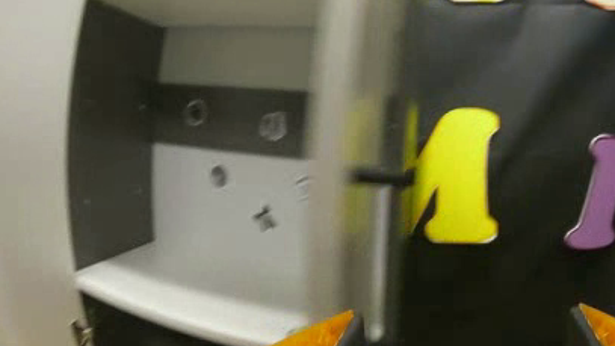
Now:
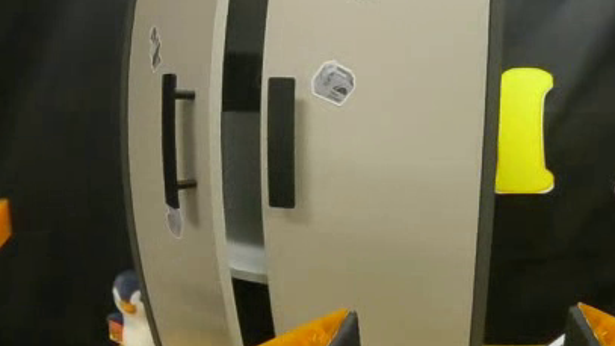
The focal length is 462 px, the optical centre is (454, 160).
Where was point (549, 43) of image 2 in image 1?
[496, 82]
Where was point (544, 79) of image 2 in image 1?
[489, 121]
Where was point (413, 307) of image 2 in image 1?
out of view
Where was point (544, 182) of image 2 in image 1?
[486, 231]
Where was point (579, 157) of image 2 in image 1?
[525, 205]
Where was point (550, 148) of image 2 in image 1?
[494, 195]
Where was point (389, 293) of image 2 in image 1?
out of view
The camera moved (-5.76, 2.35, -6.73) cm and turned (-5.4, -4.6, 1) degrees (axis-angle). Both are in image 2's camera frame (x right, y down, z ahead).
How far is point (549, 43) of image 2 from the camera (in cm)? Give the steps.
Same point in image 1: (496, 82)
Lens distortion: too large to triangulate
Estimated depth ≈ 102.0 cm
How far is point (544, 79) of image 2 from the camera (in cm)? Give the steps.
Same point in image 1: (489, 121)
Lens distortion: too large to triangulate
Estimated depth ≈ 102.9 cm
